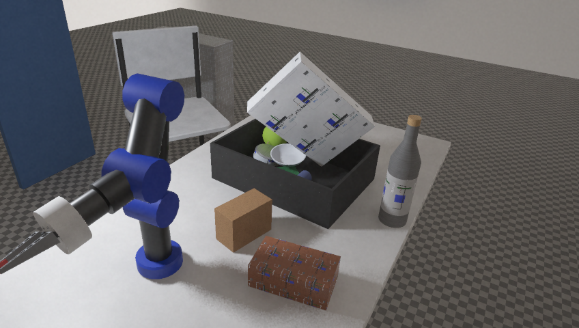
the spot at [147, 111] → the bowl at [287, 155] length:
59.7cm.
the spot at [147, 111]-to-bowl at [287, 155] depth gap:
54.1cm.
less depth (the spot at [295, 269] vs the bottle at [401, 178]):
The spot at [295, 269].
